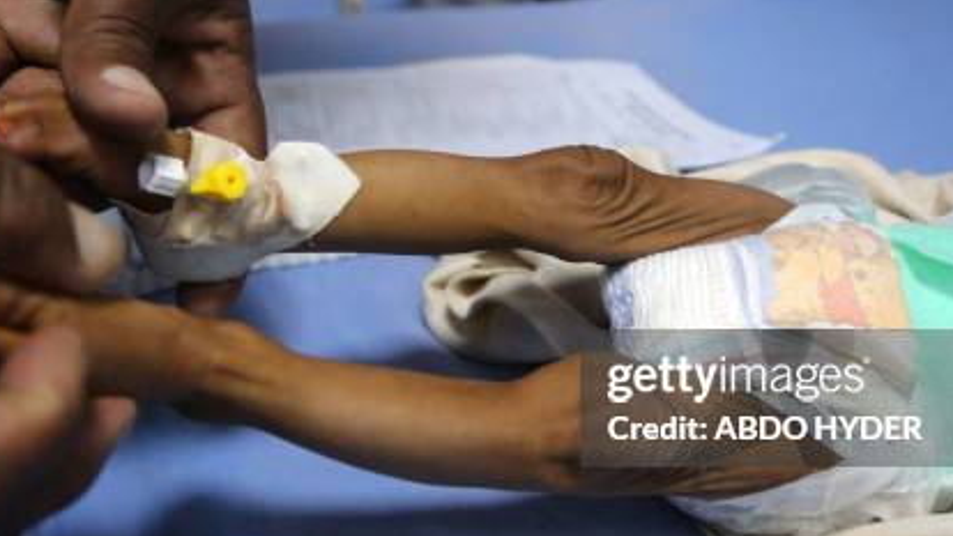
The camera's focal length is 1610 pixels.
**I'm wondering how far the adhesive tape on arm at (247,219) is from the diaper at (917,295).**
About 20.9 cm

